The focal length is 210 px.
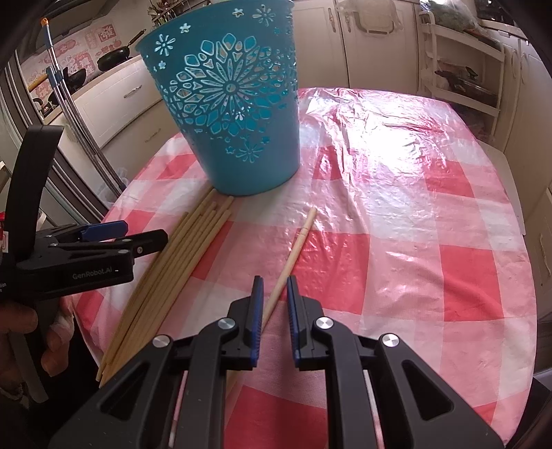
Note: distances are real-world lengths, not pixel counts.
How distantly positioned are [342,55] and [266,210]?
1.048 m

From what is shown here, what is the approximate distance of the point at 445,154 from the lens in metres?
0.168

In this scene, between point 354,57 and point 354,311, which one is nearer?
point 354,311

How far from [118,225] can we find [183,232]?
0.092 metres

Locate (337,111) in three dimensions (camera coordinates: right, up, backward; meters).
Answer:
(0.088, 0.171, -0.261)

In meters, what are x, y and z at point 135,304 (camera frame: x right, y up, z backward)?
(-0.117, -0.061, -0.142)

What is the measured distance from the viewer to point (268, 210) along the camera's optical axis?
175mm

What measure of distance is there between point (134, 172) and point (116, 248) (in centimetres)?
121.1

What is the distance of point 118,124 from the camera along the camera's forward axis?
80.0 cm

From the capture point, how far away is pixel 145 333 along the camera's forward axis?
0.406 feet

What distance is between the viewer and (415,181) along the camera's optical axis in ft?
0.514

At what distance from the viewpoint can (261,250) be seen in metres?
0.152

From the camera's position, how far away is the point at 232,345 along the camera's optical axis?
0.070m

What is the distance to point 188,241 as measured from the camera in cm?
17.1

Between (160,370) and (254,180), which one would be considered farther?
(254,180)

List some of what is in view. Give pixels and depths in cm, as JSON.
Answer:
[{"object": "blue cutout bin", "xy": [234, 114], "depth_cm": 12.6}, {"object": "tabletop", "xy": [397, 213], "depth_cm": 14.2}]

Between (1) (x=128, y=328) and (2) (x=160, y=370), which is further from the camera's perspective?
(1) (x=128, y=328)

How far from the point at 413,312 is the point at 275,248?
0.102 m
